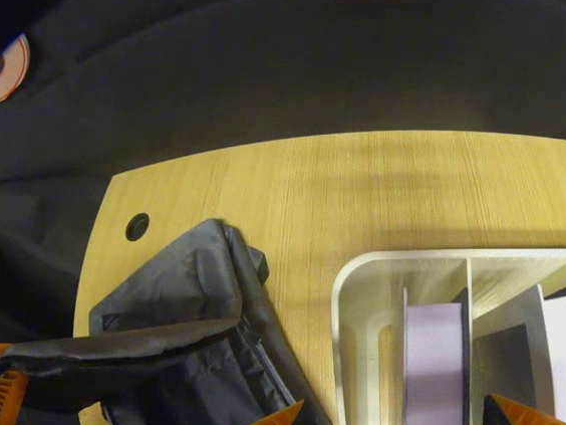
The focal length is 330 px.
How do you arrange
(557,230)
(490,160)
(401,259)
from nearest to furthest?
(401,259) < (557,230) < (490,160)

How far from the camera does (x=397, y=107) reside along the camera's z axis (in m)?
0.427

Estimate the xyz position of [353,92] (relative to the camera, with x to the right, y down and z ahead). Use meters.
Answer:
(0.083, -0.191, 0.413)

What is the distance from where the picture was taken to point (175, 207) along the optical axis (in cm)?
55.5

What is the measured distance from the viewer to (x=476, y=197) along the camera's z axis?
1.264 ft

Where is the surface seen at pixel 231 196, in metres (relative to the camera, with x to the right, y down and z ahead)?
(-0.085, -0.031, 0.520)

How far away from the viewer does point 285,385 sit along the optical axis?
0.951 feet

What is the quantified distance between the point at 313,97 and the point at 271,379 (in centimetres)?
40.9

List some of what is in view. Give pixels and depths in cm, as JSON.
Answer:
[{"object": "grey schoolbag", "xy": [194, 349], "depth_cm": 35.2}, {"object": "white compartmented bookshelf", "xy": [344, 330], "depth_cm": 20.5}]

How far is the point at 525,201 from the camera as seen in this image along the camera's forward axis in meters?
0.357

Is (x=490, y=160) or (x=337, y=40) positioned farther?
(x=490, y=160)

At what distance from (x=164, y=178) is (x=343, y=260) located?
0.411 meters

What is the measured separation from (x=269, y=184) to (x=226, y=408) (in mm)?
361

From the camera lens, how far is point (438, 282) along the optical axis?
8.23 inches

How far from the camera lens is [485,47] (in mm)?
270

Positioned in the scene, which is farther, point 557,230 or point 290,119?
point 290,119

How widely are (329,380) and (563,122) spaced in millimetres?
554

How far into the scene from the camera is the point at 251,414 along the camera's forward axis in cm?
29.1
